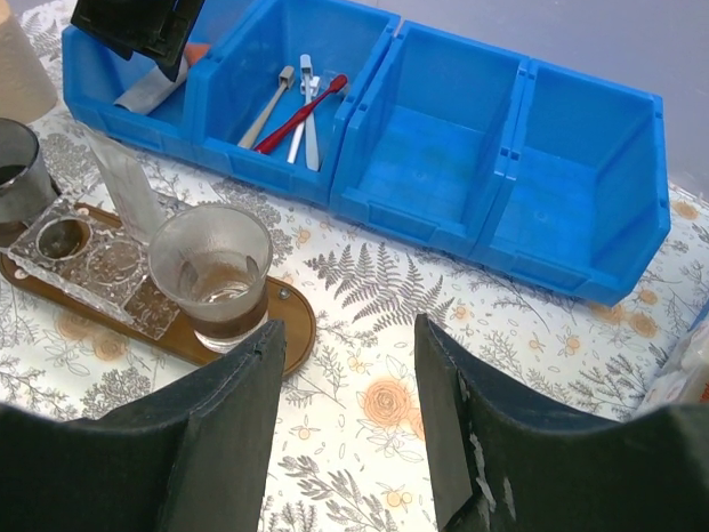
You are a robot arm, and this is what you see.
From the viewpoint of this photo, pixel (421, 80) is 56.4 cm away.
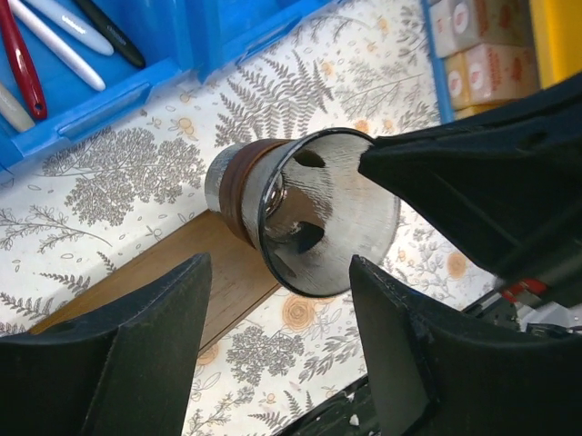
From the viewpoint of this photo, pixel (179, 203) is 32.9 cm away.
